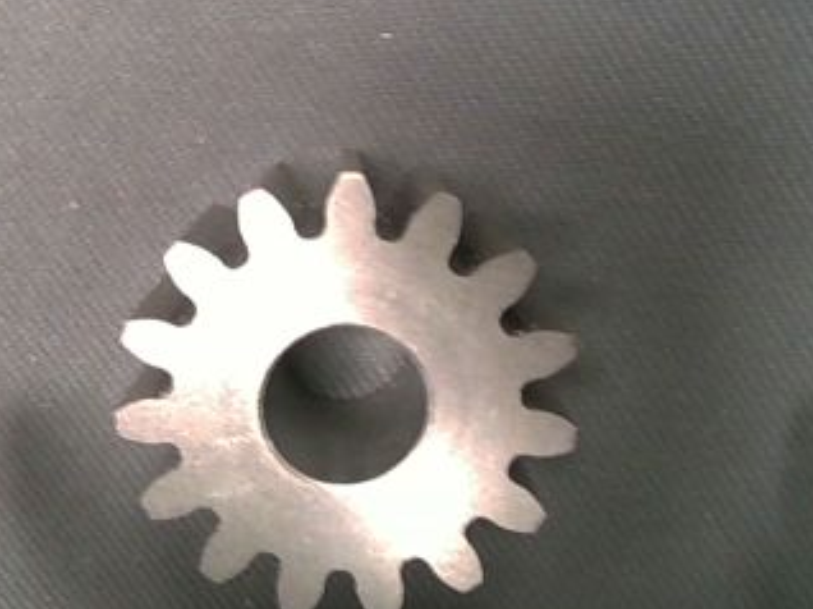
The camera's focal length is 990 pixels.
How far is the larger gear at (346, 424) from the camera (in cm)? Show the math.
Real span ≈ 4.0 cm
Opposite edges: (346, 172), (346, 571)
Span in pixels = 571 - 172 = 399 px
Depth = focal length × real span / span in pixels = 990 × 4.0 / 399 = 9.9 cm
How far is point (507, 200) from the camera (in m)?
0.115
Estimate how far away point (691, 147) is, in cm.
11.4
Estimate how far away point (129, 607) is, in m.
0.122
